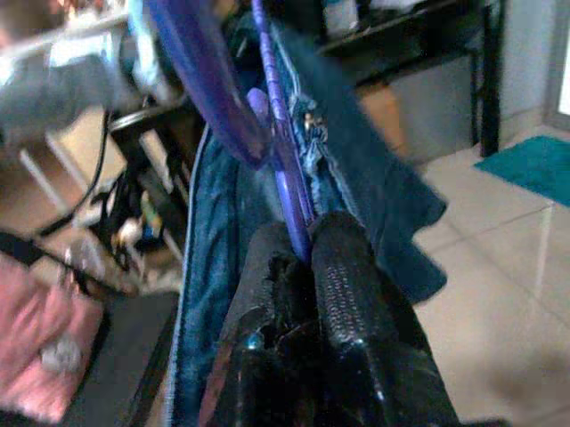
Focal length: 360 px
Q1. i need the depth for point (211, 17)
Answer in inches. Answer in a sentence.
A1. The distance from the camera to point (211, 17) is 2.8 inches.

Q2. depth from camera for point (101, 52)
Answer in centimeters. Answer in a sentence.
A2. Measured from the camera, point (101, 52) is 32.5 centimeters away.

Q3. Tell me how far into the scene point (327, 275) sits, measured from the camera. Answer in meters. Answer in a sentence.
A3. Measured from the camera, point (327, 275) is 0.067 meters away.

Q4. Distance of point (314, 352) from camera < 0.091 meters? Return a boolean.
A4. True

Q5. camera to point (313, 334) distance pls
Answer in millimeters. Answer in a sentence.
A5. The camera sees point (313, 334) at a depth of 63 millimeters.

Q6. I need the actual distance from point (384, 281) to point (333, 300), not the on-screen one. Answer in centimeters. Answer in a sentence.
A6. Between point (384, 281) and point (333, 300), the distance is 1.1 centimeters.

